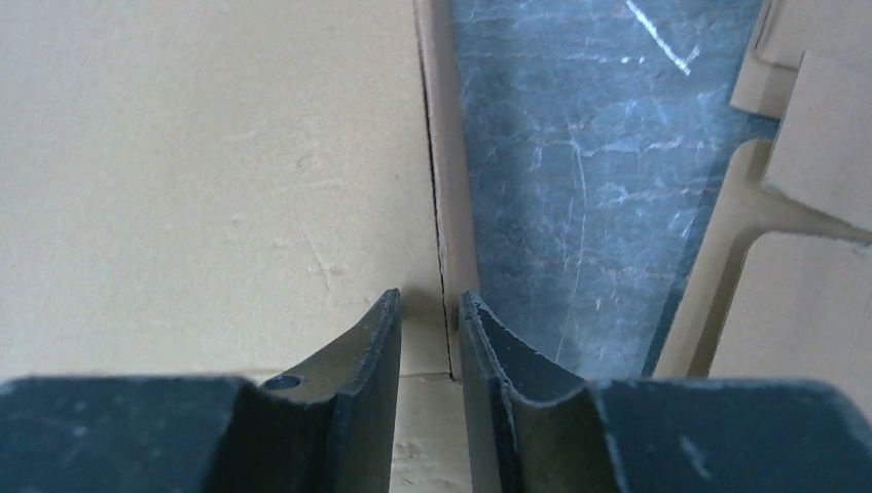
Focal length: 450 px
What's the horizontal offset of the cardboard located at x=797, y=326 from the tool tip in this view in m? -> right by 0.142
